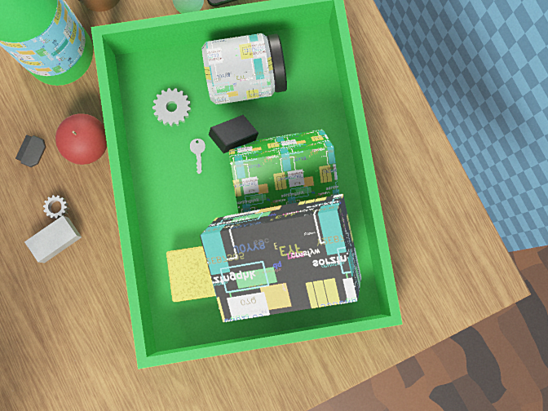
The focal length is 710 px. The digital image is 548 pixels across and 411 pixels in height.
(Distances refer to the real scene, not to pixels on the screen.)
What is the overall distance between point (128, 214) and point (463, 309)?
423mm

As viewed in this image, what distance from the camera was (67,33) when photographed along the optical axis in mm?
809

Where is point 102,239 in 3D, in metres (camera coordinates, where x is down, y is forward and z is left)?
(0.042, 0.887, 0.213)

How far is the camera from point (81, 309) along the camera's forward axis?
2.875 feet

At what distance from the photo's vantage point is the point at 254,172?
2.623ft

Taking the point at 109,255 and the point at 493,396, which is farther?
the point at 493,396

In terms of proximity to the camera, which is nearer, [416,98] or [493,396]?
[416,98]

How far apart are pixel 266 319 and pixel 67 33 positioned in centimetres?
40.7

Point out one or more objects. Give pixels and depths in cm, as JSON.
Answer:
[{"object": "gear", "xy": [51, 202], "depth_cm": 88.7}, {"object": "plug", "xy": [31, 151], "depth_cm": 89.2}, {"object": "block", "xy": [232, 134], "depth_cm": 84.1}, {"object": "key", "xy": [197, 151], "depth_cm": 89.5}]

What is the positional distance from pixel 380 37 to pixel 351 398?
97.0 cm

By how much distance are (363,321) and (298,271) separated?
0.381ft

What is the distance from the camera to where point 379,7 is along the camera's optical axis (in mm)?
1655

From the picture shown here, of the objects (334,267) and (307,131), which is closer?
(334,267)

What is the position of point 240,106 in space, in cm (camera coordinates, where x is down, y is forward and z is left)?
(-12.6, 90.6, 4.3)

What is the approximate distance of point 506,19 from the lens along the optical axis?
111.7cm

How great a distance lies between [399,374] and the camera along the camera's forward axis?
1639mm

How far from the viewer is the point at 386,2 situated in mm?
1598

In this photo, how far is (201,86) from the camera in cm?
90.9
